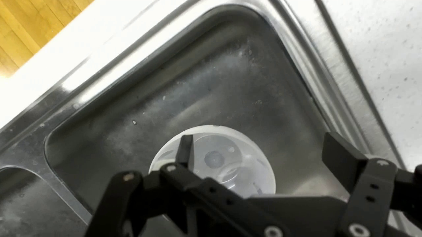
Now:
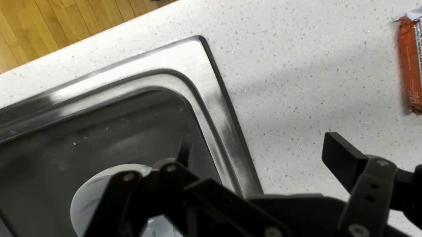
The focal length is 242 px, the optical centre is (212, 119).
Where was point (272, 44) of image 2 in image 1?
out of view
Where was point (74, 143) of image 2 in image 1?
[134, 122]
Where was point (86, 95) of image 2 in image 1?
[144, 40]
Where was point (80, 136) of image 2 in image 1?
[139, 112]
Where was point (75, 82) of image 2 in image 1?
[130, 25]
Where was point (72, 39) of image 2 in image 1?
hidden
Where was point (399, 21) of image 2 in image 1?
out of view
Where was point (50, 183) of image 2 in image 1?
[119, 170]
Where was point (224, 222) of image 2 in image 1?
on the gripper
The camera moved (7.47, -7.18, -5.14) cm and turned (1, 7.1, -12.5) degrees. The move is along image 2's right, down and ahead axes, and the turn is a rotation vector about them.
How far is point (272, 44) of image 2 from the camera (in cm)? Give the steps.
Same point in image 1: out of view, so can't triangulate
Estimated depth ≈ 28.3 cm
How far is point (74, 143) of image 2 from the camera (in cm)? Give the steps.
Same point in image 1: (134, 122)
Lens distortion: small
Without the rotation = (134, 122) rotated by (-1, -7.1, 12.5) degrees = (100, 105)
Shift in y = 105 - 143 = -38 px
Pixels from centre = 105 - 119 = -14 px
Depth = (focal length · move down - pixels from centre · move ahead) / shift = (242 · (-7.18) - (-14) · (-5.14)) / (-38) = (-1737.56 - 71.96) / (-38) = -1809.52 / (-38) = 47.6 cm
